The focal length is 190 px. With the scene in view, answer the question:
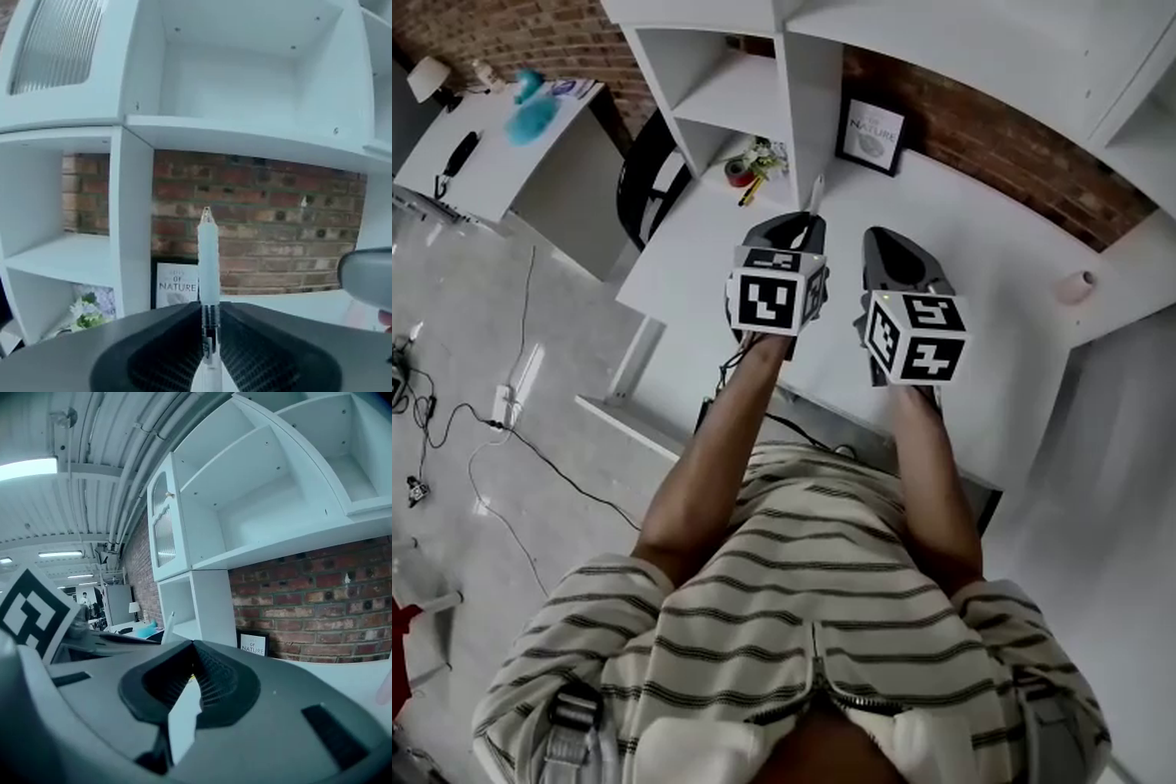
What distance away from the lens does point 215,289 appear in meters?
0.108

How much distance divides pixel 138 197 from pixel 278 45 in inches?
21.46

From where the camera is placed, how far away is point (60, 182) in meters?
0.494

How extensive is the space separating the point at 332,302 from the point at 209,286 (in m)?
0.719

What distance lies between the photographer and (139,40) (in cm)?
27.7

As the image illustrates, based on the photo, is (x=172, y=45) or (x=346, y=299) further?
(x=346, y=299)

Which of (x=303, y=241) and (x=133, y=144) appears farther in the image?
(x=303, y=241)

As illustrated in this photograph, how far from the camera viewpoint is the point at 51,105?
9.97 inches

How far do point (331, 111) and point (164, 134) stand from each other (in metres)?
0.352

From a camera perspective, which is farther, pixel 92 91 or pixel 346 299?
pixel 346 299

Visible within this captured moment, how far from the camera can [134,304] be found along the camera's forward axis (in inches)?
14.44

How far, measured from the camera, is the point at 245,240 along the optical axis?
60.4cm

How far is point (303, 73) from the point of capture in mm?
441

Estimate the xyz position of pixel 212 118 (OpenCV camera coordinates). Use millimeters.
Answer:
(44, -213, 507)

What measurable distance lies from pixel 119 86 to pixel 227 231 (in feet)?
1.613

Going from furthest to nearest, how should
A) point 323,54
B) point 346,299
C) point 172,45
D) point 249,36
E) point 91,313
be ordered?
point 346,299, point 172,45, point 249,36, point 323,54, point 91,313

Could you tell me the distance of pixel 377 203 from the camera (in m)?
0.466

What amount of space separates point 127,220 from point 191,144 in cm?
21.2

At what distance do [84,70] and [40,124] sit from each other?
0.111 meters

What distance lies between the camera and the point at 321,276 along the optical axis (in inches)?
24.34

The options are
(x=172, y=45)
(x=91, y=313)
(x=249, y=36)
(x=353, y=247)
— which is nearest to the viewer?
(x=91, y=313)

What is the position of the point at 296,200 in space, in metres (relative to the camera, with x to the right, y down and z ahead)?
(0.333, 0.010, 0.590)

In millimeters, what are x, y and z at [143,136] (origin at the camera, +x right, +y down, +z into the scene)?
(-98, -113, 351)
